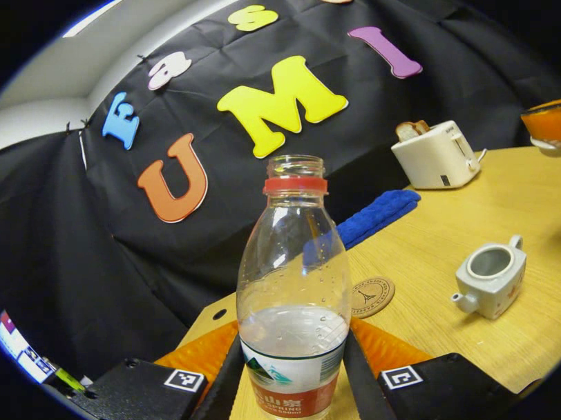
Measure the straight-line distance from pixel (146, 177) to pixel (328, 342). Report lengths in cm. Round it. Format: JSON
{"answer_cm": 80}
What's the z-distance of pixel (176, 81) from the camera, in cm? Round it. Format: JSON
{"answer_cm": 62}
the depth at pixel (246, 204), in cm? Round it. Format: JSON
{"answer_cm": 61}
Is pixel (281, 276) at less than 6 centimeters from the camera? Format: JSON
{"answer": false}
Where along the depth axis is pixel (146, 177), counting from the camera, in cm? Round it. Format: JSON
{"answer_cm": 67}
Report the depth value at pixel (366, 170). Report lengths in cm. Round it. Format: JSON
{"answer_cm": 56}
